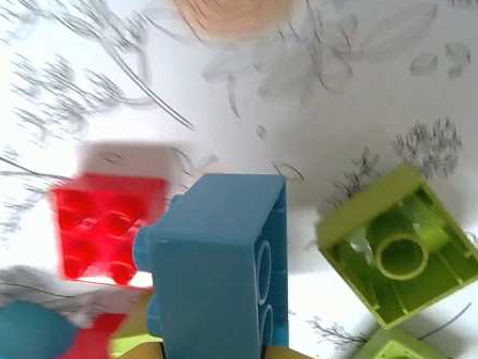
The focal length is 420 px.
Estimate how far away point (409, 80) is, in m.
0.115
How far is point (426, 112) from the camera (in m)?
0.117
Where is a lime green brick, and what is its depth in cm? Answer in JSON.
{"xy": [393, 240], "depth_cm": 10.9}
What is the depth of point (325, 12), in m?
0.113
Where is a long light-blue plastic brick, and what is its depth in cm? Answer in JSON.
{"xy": [214, 252], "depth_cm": 6.8}
